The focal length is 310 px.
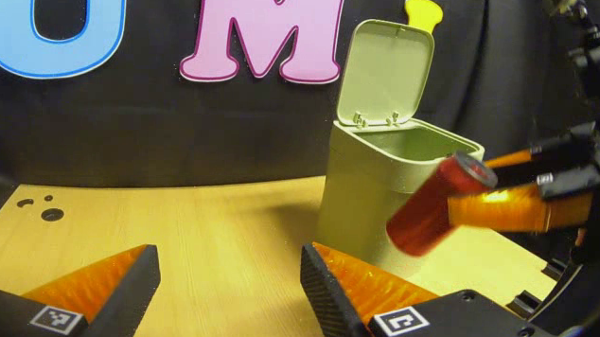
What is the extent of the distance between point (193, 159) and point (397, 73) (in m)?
0.473

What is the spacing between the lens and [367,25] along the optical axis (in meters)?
0.433

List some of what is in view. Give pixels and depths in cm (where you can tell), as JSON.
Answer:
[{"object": "garbage bin", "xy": [376, 183], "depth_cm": 40.2}, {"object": "red pop can", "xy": [437, 203]}, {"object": "worktop", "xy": [204, 239], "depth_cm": 56.1}]

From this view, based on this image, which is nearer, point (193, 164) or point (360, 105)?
point (360, 105)

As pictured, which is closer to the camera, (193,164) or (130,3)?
(130,3)

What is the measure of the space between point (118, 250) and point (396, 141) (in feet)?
1.907

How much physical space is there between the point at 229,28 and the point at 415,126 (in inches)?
16.66

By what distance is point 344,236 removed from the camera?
1.599 ft

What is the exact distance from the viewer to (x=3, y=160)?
1.430 feet

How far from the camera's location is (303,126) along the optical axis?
0.706m

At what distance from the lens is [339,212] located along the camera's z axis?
1.632ft

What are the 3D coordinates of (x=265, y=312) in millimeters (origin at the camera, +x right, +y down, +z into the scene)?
(-38, 257, 422)

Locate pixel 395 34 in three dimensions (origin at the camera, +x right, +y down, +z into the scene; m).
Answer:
(0.179, -0.250, 0.465)

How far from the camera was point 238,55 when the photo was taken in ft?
1.778

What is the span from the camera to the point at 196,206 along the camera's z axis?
2.166ft

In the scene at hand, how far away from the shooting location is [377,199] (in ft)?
1.329

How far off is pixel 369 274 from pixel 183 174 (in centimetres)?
61.4

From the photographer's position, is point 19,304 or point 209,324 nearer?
point 19,304
